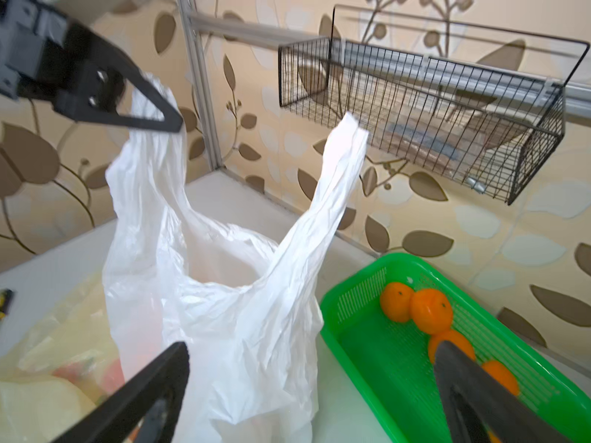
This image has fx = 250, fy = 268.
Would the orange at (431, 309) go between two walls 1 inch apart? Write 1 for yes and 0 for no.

0

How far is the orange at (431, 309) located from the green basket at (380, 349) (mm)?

Roughly 119 millimetres.

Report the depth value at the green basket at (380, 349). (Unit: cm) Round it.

Maybe 47 centimetres.

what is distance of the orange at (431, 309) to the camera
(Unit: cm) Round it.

The orange at (431, 309) sits about 45 centimetres away.

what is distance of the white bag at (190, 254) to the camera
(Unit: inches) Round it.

It's about 12 inches away.

